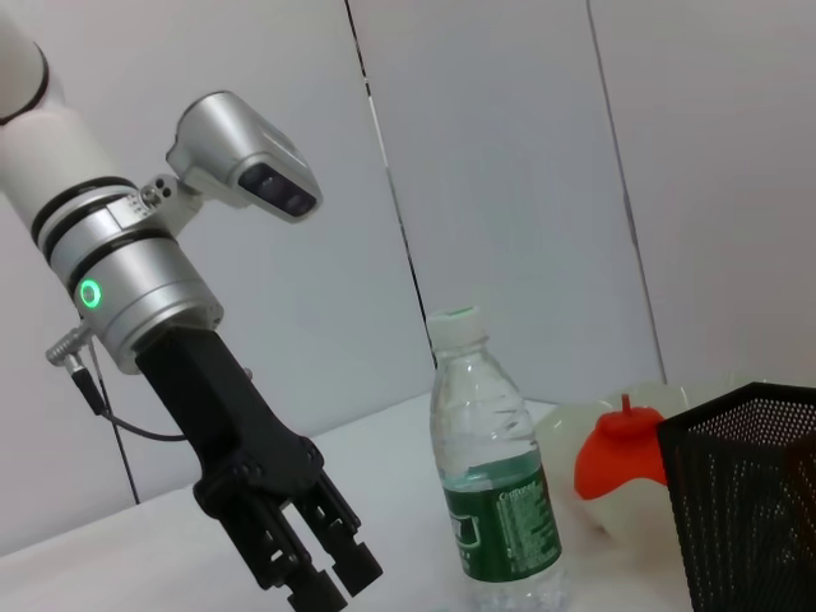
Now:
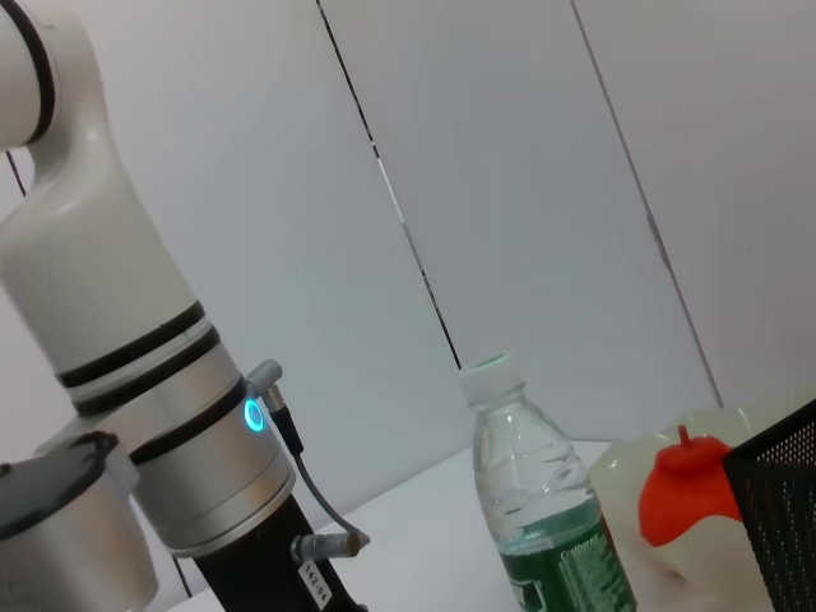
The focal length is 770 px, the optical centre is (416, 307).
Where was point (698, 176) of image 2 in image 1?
[676, 162]
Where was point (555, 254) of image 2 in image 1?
[531, 219]
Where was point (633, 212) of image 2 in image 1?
[610, 188]
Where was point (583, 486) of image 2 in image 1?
[528, 438]
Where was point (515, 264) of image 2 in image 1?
[491, 224]
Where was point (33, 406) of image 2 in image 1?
[1, 301]
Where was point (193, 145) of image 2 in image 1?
[186, 61]
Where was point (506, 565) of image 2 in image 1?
[448, 500]
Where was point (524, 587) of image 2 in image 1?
[462, 521]
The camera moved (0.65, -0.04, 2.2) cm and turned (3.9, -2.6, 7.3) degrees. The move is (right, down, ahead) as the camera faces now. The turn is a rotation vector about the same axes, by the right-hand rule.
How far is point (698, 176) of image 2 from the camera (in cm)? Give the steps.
Same point in image 1: (676, 162)
Lens distortion: small
Corrected for the turn = (676, 162) rotated by (-3.9, 2.6, -7.3) degrees = (695, 180)
Disparity in y = 180 - 176 = 4 px, too small to triangulate
Depth by eye ≈ 59.0 cm
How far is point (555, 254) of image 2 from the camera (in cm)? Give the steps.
Same point in image 1: (531, 219)
Lens distortion: small
Corrected for the turn = (531, 219) rotated by (-3.9, 2.6, -7.3) degrees = (557, 255)
Disparity in x = 557 - 555 = 2 px, too small to triangulate
Depth by eye ≈ 76.5 cm
